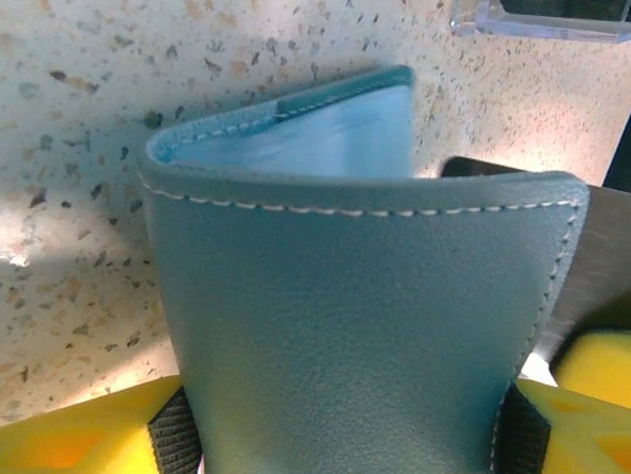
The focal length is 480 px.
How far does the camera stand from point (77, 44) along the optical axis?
0.238 ft

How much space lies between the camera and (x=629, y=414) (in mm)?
71

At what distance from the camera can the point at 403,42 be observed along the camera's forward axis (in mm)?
133

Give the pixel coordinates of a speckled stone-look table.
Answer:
[61,81]

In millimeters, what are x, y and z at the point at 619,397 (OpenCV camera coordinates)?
(62, 33, 94)

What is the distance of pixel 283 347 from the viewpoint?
0.214 ft

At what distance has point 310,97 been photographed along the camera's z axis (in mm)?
108

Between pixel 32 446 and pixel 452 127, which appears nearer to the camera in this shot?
pixel 32 446

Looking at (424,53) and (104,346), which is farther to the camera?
(424,53)

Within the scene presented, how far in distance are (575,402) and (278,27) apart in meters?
0.090

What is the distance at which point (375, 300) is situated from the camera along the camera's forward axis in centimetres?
6.2

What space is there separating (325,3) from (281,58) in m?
0.017

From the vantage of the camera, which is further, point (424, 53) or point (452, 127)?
point (452, 127)

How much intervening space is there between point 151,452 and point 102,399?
1.4 cm

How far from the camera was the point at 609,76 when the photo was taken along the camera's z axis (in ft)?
1.128

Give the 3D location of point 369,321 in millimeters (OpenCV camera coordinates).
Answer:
(7, 11, 63)

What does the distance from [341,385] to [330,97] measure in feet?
0.228

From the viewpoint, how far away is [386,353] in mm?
65
